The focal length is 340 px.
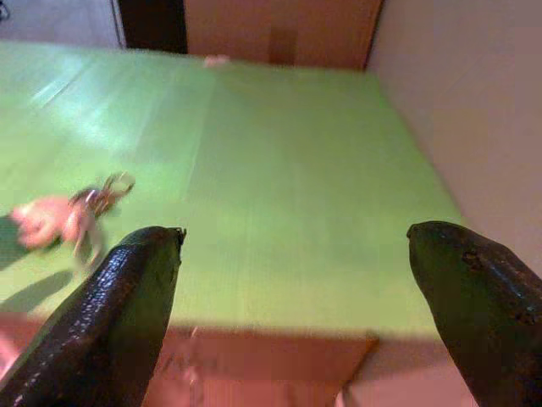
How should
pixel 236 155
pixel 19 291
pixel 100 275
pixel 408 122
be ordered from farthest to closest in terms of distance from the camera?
pixel 408 122 > pixel 236 155 > pixel 19 291 > pixel 100 275

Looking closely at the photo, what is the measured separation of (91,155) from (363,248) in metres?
0.27

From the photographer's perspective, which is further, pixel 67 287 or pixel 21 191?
pixel 21 191

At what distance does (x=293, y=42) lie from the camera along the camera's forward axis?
1.897 feet

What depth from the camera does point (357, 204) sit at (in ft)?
1.01

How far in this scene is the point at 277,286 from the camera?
23.7cm

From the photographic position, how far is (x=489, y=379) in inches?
2.73

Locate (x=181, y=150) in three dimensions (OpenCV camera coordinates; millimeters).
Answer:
(-93, -50, 352)

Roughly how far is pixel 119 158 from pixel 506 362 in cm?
33.8

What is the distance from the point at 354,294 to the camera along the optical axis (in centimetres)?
23.6

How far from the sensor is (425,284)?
0.306ft

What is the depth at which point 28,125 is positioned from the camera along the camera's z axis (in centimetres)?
36.8

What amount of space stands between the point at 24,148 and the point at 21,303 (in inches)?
7.30

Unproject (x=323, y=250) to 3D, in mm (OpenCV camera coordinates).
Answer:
(40, 40, 264)

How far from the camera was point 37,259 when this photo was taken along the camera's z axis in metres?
0.23

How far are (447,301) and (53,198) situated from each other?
29.3 cm

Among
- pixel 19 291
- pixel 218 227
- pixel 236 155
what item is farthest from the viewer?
pixel 236 155

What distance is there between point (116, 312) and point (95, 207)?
0.24 metres

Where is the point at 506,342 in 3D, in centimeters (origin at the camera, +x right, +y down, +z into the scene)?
(4.4, 2.7, 6.4)

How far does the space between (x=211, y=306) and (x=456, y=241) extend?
0.570 feet

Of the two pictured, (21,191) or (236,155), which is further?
(236,155)

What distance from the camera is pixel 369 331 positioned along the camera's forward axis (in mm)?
216

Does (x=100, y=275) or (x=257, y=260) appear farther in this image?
(x=257, y=260)
